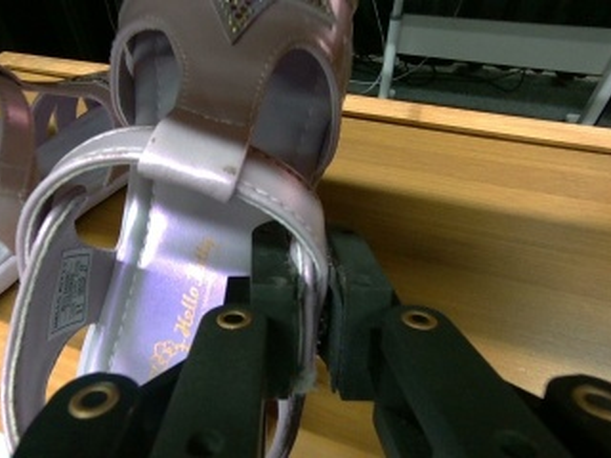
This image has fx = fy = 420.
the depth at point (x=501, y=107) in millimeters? 1810
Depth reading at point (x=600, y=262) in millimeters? 187
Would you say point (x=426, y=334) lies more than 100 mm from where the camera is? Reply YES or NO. NO
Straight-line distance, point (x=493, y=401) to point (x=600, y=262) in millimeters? 166
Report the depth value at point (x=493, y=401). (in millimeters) 56
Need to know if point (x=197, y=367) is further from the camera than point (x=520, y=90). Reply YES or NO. NO
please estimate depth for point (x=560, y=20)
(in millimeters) 1759
